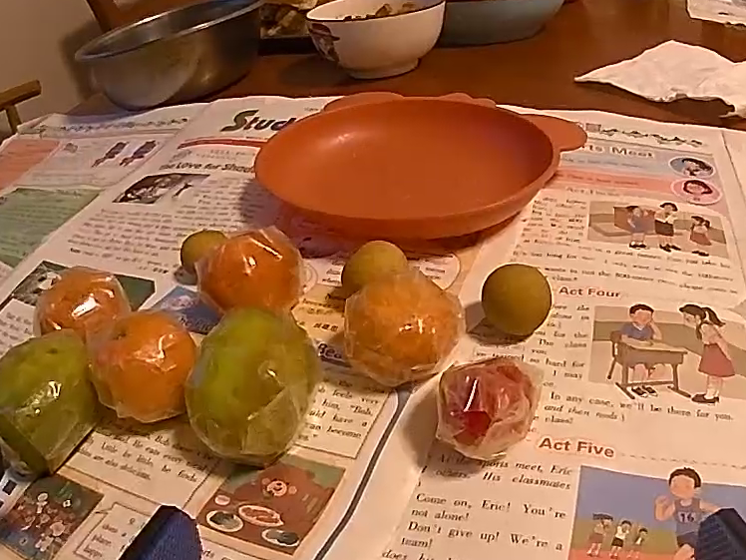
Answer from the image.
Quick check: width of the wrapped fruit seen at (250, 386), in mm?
I'd put it at 38 mm.
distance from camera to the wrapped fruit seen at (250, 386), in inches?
It's 6.8 in away.
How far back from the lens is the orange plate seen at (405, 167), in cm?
Close to 32.0 cm.
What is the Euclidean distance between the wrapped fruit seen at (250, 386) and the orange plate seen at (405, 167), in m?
Estimated: 0.186 m.
